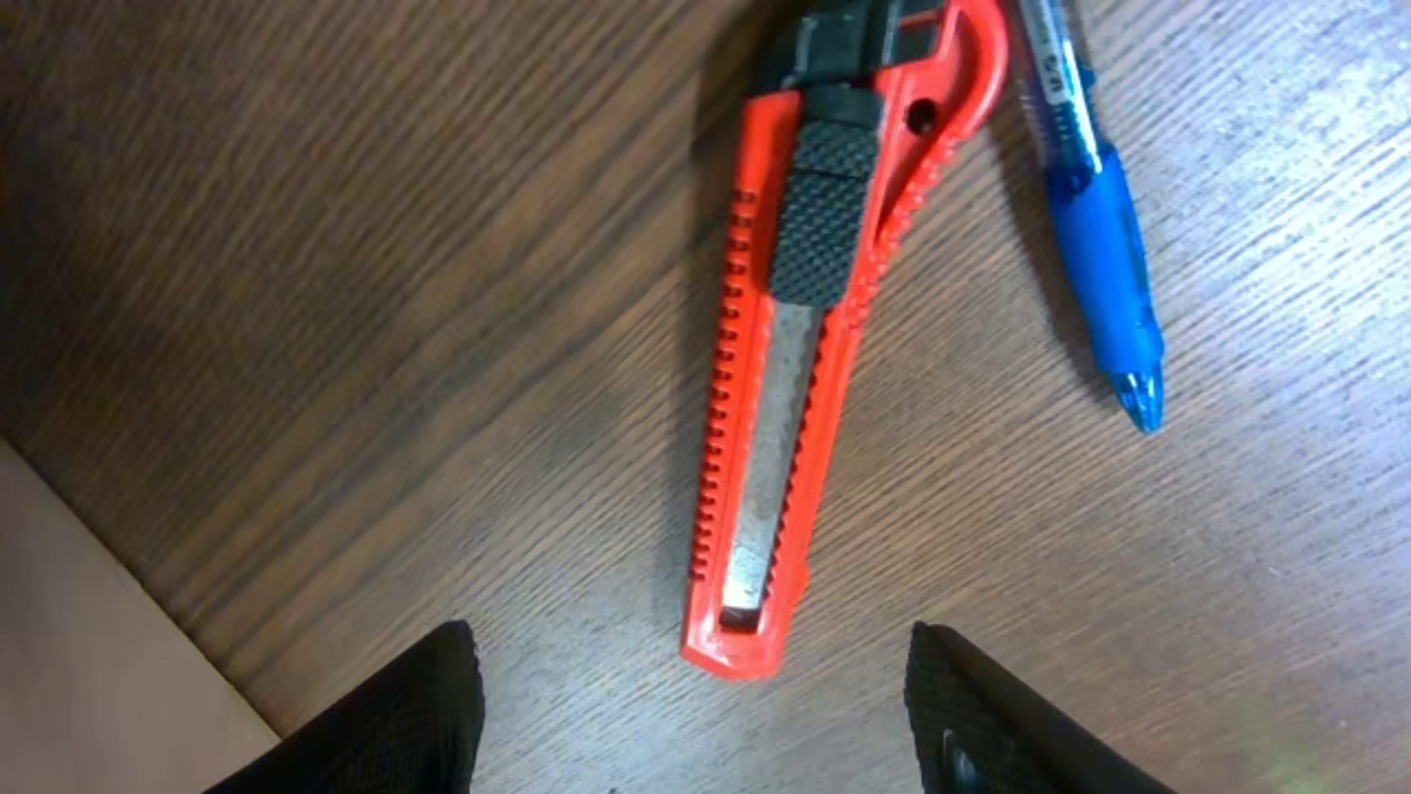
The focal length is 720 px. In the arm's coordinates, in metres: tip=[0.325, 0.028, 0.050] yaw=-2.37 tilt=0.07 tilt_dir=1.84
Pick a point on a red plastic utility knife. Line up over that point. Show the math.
Red plastic utility knife: at (885, 67)
Where the gripper would land: (709, 447)
Offset right in the picture ≈ 0.025 m
Offset up in the picture ≈ 0.069 m
Picture right, in the arm's axes = (cos(yaw), sin(yaw)) = (cos(-2.37), sin(-2.37)) = (-0.717, -0.697)
Picture up, in the arm's axes = (-sin(yaw), cos(yaw)) = (0.697, -0.717)
Move = offset right × picture right + offset up × picture up = 0.025 × (-0.717, -0.697) + 0.069 × (0.697, -0.717) = (0.030, -0.067) m
Target = tip + move = (0.325, 0.028) + (0.030, -0.067) = (0.355, -0.039) m
Length of the move = √(0.030² + (-0.067)²) = 0.073 m
Lined up to begin with (within 0.02 m)? 0.073 ≥ 0.02, so no
